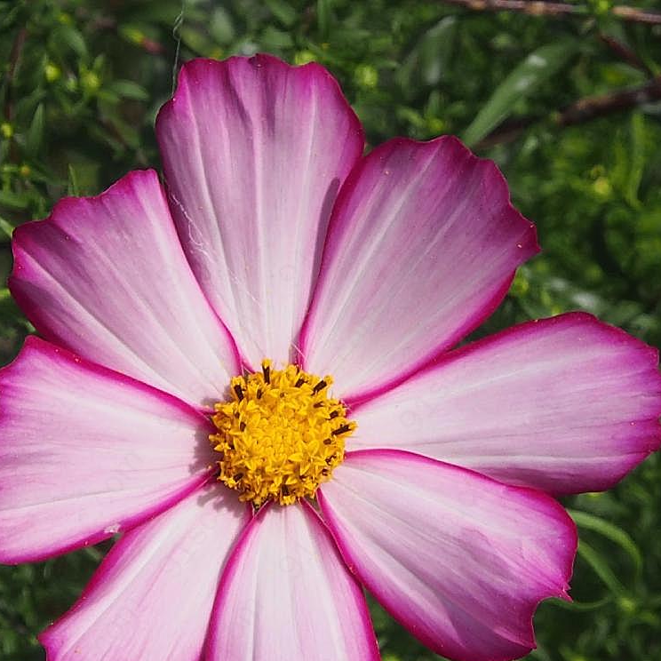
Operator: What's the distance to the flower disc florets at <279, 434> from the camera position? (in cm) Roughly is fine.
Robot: about 16 cm
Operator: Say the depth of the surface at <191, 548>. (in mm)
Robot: about 165 mm
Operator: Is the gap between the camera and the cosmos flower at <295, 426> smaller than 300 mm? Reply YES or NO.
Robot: YES
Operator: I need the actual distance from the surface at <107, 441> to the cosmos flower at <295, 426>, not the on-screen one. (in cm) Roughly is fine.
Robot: about 2 cm
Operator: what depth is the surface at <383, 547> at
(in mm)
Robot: about 168 mm
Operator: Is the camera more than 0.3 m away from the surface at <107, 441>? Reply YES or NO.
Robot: NO
